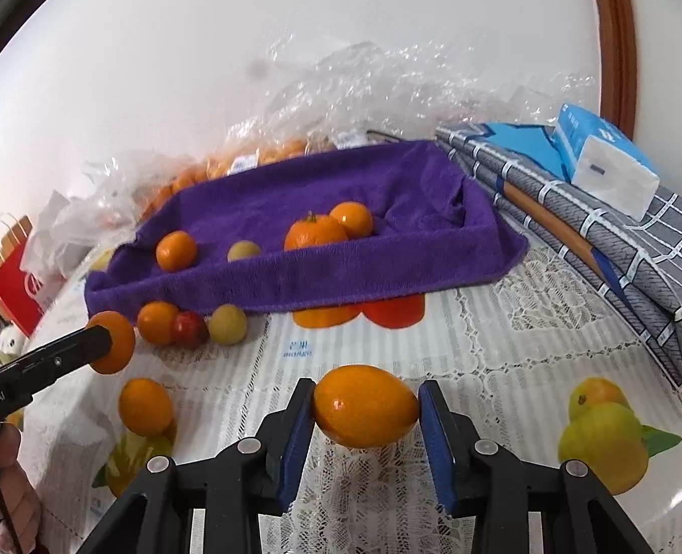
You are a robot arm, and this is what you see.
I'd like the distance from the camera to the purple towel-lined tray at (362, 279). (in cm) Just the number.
18
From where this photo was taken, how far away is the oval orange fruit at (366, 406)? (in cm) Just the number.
10
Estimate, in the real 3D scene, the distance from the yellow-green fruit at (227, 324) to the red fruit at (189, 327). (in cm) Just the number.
3
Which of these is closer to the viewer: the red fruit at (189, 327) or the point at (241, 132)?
red fruit at (189, 327)
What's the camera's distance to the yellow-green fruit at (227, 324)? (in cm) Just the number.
18
